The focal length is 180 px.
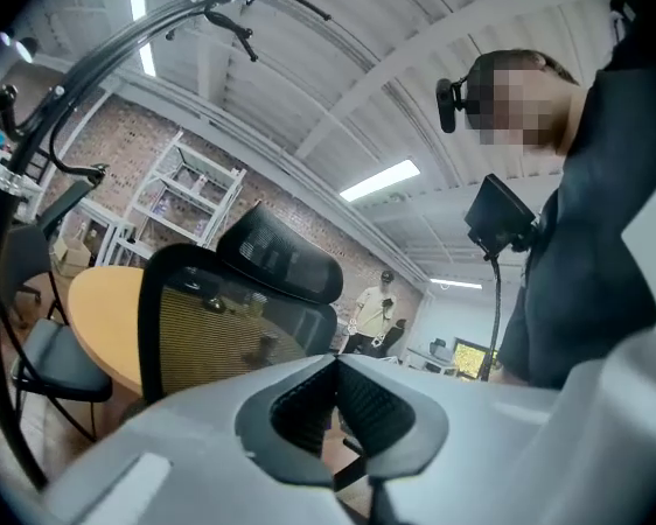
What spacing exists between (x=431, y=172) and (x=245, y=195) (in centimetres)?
273.6

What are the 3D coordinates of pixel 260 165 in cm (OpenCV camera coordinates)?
(-112.6, -163.8, 265.4)

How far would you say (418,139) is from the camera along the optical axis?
1.673m

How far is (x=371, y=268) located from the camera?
13.321 ft

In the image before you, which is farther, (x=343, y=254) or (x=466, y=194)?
(x=343, y=254)

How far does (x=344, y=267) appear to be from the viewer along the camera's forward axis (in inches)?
144.20

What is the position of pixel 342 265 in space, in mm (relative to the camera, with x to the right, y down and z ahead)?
(303, 61, 3630)

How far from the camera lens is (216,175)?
2.051 m

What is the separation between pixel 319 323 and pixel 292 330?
101 mm

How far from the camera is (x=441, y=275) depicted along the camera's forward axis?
14.293 feet

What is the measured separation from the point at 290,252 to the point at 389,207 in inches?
118.51

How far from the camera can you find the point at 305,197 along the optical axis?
3.093m

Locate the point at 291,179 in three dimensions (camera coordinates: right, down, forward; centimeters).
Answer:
(-65.3, -148.4, 293.8)

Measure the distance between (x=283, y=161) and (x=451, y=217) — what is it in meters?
2.830

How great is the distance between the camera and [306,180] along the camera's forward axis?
8.909ft

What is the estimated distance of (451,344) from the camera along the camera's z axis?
151.87 inches

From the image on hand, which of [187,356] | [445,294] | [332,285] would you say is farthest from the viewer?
[445,294]

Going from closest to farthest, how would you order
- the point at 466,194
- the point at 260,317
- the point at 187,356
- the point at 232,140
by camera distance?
the point at 187,356
the point at 260,317
the point at 466,194
the point at 232,140

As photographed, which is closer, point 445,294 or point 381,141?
point 381,141

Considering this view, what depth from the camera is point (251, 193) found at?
8.603 ft

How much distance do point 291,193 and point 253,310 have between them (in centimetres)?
295.3

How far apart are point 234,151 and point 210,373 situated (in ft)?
10.574

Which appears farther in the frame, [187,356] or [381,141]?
[381,141]
